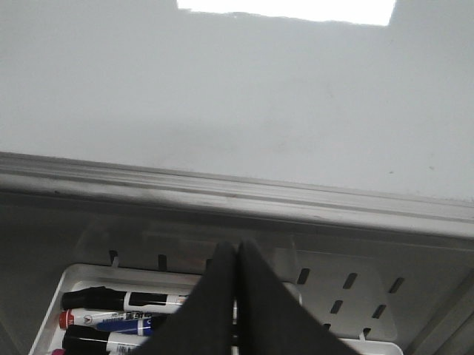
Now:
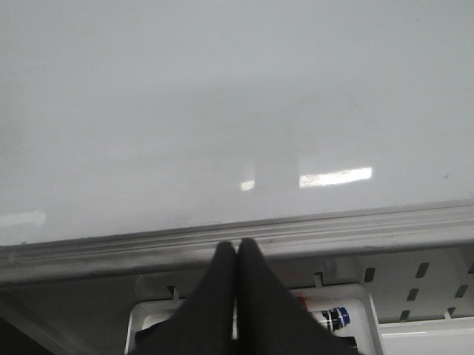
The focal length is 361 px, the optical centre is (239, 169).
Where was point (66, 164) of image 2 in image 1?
[56, 86]
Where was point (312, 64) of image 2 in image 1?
[302, 55]
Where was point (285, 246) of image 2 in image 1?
[246, 202]
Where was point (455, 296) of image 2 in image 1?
[373, 316]
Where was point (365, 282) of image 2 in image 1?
[298, 283]
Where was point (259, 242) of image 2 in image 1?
[223, 195]
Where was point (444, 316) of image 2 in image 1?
[358, 337]
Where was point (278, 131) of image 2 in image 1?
[262, 103]
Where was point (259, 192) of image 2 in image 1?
[233, 150]
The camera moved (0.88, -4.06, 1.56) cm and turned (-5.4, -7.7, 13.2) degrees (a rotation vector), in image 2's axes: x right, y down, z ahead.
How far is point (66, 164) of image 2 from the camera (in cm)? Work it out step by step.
Same point in image 1: (56, 86)
Lens distortion: small
Without the rotation = (56, 86) rotated by (5.4, 7.7, -13.2) degrees = (93, 93)
Disparity in y = 93 − 164 = -71 px
Pixels from centre = 93 − 169 = -76 px
Depth = (focal length × move down − pixels from centre × move ahead) ÷ disparity = (361 × (-4.06) − (-76) × 1.56) ÷ (-71) = (-1465.66 − (-118.56)) ÷ (-71) = -1347.1 ÷ (-71) = 19.0 cm
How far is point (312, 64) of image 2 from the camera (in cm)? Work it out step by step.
Same point in image 1: (302, 55)
Lens distortion: small
Without the rotation = (302, 55) rotated by (5.4, 7.7, -13.2) degrees = (322, -6)
Disparity in y = -6 − 64 = -70 px
Pixels from centre = -6 − 169 = -175 px
Depth = (focal length × move down − pixels from centre × move ahead) ÷ disparity = (361 × (-4.06) − (-175) × 1.56) ÷ (-70) = (-1465.66 − (-273)) ÷ (-70) = -1192.66 ÷ (-70) = 17.0 cm
